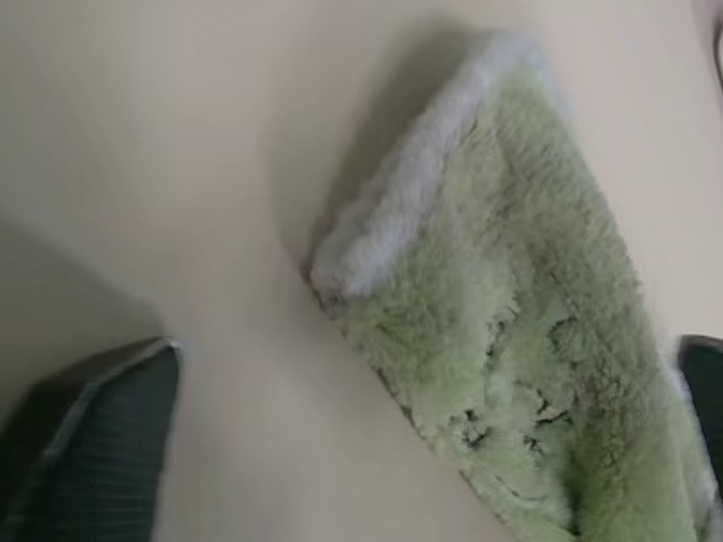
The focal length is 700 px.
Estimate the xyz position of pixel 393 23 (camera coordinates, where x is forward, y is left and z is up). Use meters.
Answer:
(0.149, -0.007, 0.052)

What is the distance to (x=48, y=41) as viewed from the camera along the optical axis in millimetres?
88

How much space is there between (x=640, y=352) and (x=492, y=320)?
1.47 inches

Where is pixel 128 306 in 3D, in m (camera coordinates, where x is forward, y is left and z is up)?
(0.092, 0.031, -0.005)

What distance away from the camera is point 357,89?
13.5 cm

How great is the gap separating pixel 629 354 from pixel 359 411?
6.5cm

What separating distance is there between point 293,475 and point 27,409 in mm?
51

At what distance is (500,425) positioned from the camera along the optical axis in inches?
5.69

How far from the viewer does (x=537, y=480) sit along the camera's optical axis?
0.507 feet

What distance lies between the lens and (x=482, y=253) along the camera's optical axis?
0.456ft

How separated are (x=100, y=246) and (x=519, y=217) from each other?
0.09m

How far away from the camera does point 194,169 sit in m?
0.10

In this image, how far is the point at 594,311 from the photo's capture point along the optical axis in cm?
14.9

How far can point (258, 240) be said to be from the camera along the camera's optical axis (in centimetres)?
11.1

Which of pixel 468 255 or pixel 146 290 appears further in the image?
pixel 468 255

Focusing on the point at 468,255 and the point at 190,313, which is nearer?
the point at 190,313

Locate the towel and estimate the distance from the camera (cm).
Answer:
(512,281), 14.6 cm
